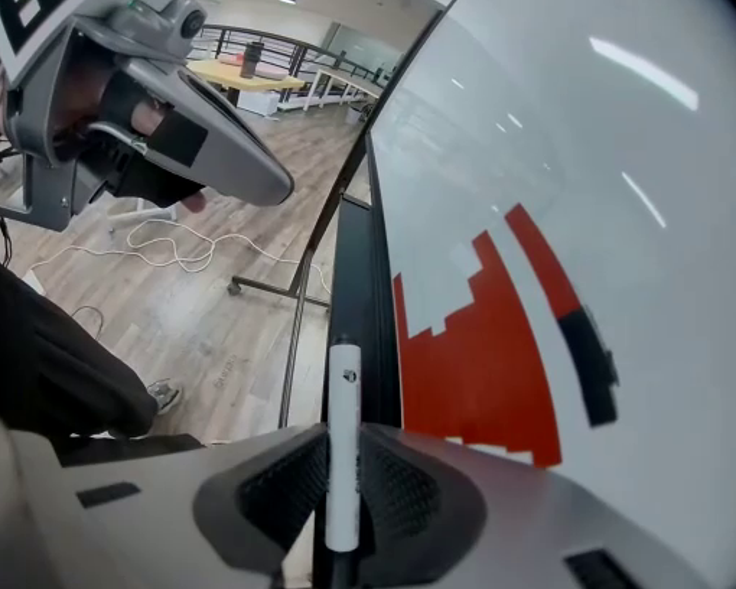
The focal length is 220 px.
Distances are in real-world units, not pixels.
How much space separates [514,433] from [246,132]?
0.599 ft

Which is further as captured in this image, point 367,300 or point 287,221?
point 287,221

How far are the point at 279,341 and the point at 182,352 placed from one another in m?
0.421

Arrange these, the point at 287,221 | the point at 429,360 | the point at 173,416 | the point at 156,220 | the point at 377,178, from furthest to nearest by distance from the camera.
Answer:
1. the point at 287,221
2. the point at 156,220
3. the point at 173,416
4. the point at 377,178
5. the point at 429,360

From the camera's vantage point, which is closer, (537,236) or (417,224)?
(537,236)

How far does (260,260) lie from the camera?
43.12 inches

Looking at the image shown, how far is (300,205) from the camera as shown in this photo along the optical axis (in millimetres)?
1515

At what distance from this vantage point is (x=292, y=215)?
140.7 centimetres

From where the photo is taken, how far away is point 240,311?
894 millimetres

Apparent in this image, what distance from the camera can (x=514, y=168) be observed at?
0.105 metres

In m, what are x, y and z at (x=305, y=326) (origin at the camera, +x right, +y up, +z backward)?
(-0.309, -0.159, -1.033)

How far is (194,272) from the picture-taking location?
2.821 feet

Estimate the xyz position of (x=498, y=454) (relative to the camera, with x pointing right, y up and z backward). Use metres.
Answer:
(0.056, -0.063, -0.070)

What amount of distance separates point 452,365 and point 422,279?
67mm

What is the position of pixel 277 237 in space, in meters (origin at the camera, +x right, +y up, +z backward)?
(-0.540, 0.357, -1.244)

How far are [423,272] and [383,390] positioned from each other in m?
0.088

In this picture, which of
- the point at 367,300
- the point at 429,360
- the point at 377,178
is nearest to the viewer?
the point at 429,360

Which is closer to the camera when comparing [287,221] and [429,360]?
[429,360]

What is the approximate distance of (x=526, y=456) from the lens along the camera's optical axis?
0.199ft

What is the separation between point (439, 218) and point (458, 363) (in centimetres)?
10.4

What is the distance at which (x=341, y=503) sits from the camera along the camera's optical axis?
9.1 cm

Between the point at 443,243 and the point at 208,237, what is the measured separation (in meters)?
1.273

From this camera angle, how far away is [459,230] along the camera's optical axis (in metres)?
0.135
